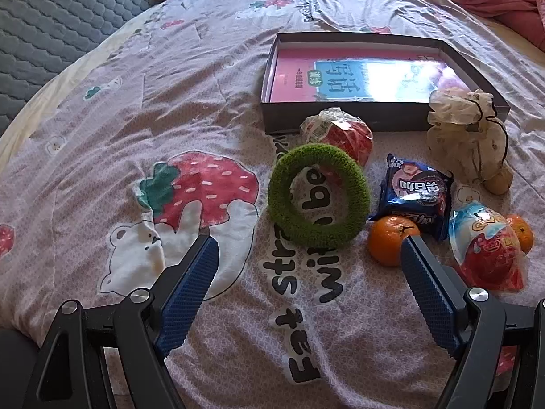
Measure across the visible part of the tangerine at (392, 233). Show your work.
True size ≈ 3.8 cm
Endpoints: (375, 261), (404, 216)
Size in the image = √((404 - 375)² + (261 - 216)²) = 54 px
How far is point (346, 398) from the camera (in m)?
0.124
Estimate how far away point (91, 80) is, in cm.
37.1
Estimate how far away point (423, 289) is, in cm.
8.8
